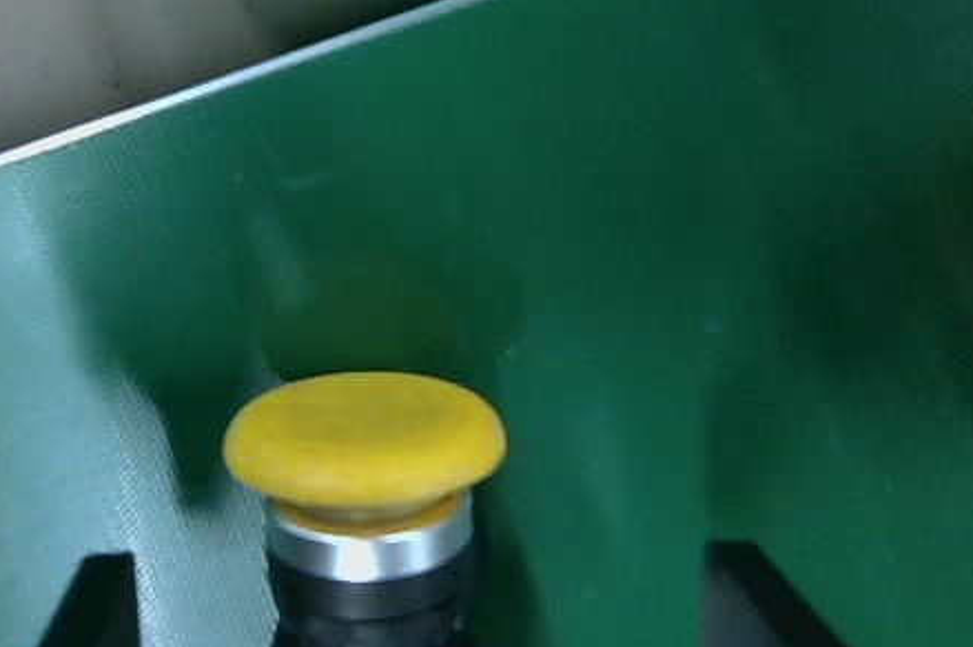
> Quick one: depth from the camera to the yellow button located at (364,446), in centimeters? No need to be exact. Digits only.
14
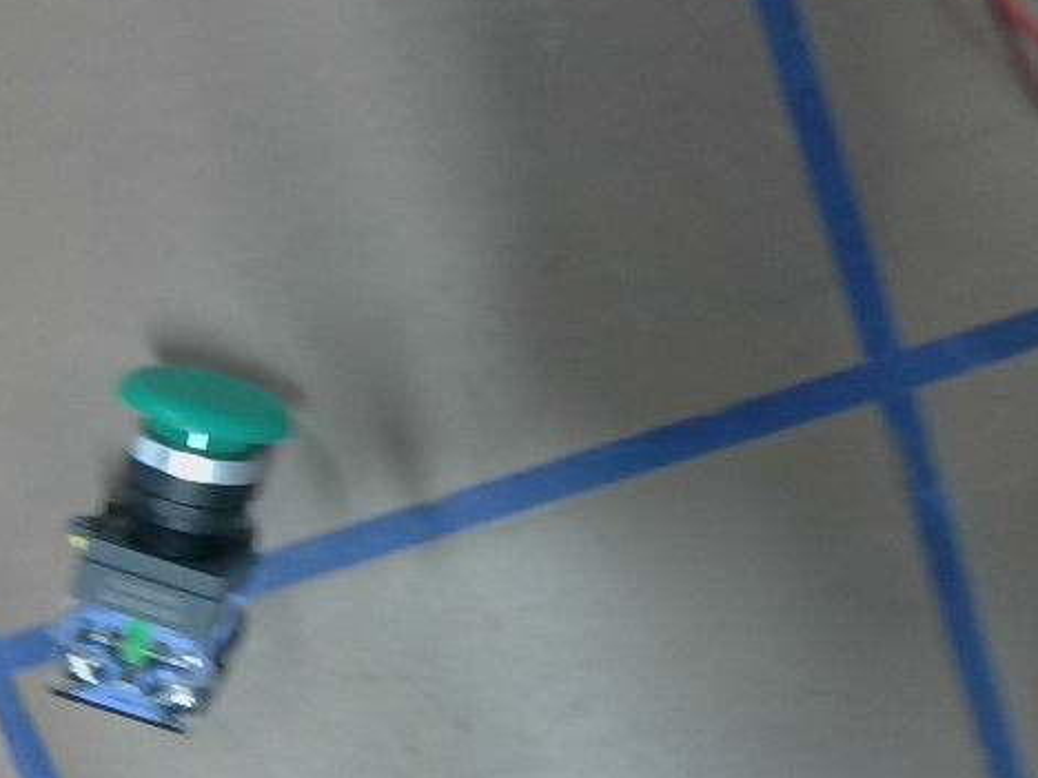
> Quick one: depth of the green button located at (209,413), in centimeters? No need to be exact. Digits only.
22
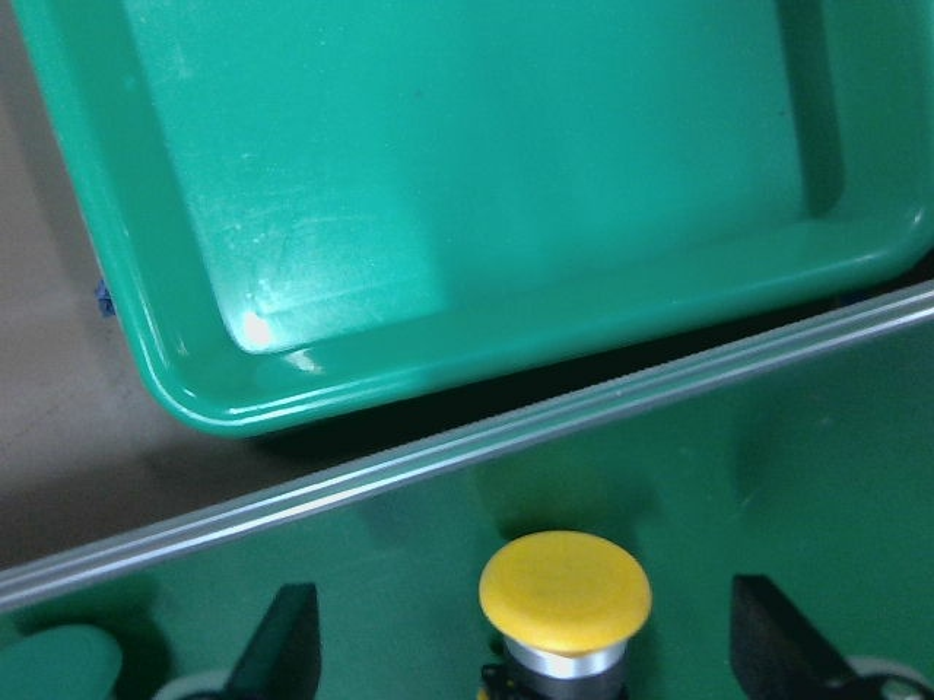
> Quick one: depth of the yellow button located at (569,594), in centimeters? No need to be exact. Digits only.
16
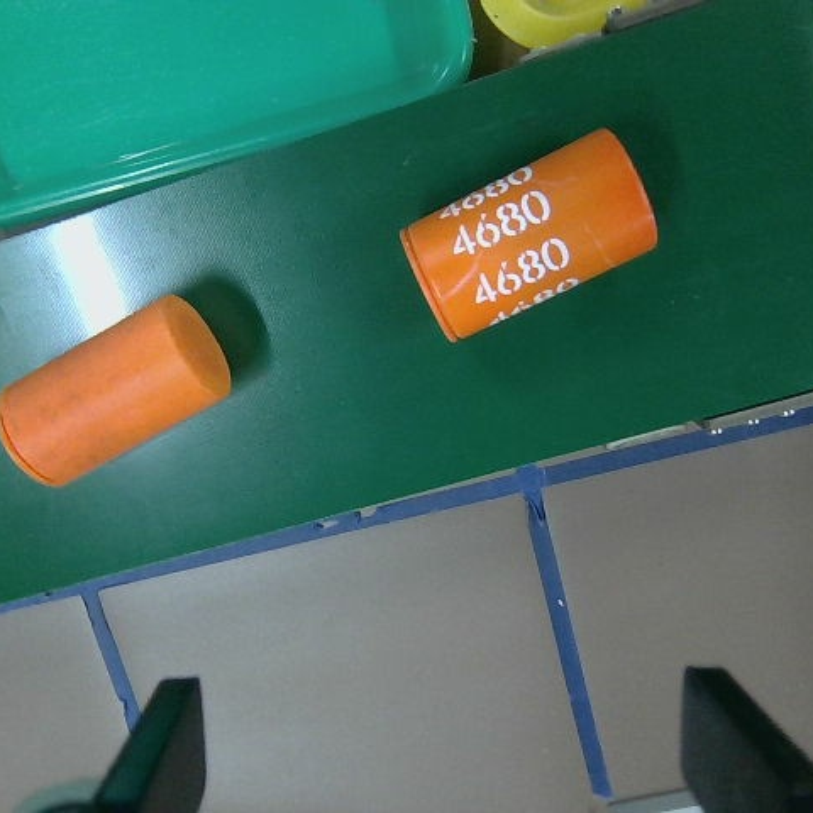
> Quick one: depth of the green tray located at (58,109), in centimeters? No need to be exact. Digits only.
38
